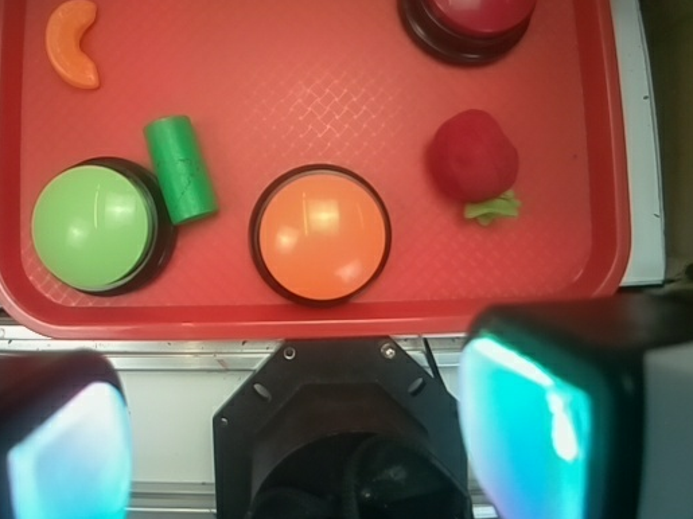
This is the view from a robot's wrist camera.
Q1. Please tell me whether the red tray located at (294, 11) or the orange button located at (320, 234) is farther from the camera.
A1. the red tray

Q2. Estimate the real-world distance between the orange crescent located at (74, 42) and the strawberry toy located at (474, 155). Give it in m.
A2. 0.268m

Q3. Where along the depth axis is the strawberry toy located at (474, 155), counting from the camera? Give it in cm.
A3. 26.4cm

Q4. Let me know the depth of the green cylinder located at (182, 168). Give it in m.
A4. 0.271m

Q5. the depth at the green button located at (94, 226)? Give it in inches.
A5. 9.7in

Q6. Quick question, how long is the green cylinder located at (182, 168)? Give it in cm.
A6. 6.5cm

